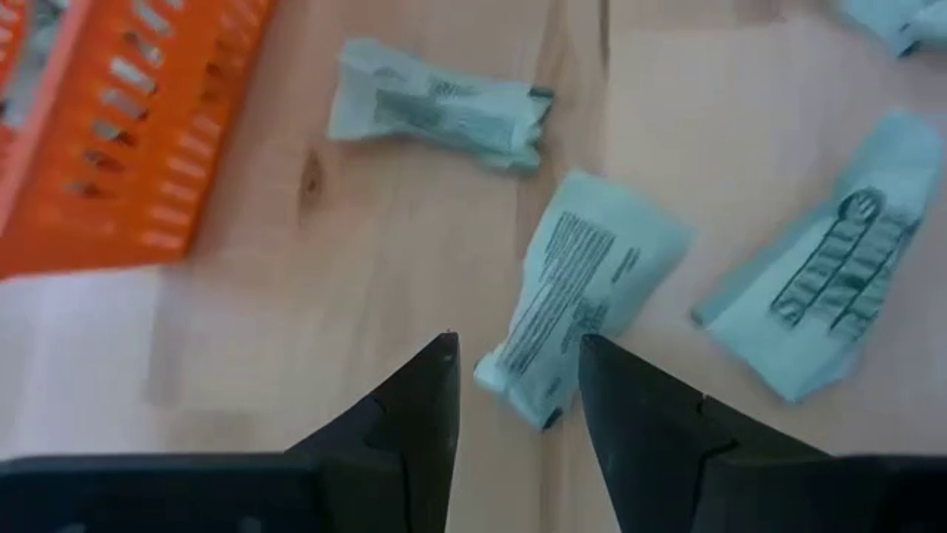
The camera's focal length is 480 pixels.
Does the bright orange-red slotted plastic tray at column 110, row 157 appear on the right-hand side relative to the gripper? no
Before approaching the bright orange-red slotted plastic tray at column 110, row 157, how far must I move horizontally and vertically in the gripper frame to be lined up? Shift 9.3cm left and 4.3cm up.
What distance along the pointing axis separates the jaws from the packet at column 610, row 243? Something like 1.7cm.
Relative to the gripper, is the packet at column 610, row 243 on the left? no
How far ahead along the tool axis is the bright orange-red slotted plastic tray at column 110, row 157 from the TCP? 1.3cm ahead.
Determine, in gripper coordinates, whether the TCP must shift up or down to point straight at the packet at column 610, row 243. It's up.
